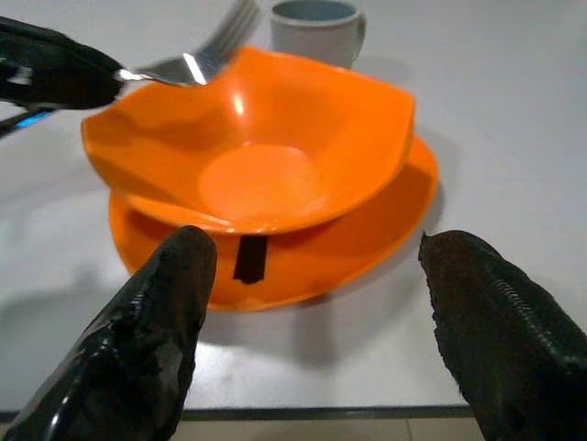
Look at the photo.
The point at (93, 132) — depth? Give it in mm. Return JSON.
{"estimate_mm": 206}
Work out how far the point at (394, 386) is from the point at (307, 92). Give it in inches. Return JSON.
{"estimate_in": 7.8}
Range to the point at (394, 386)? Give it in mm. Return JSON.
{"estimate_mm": 162}
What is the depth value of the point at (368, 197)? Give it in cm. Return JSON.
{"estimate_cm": 17.8}
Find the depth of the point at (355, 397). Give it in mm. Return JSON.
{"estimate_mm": 160}
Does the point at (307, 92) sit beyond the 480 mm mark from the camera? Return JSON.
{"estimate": false}
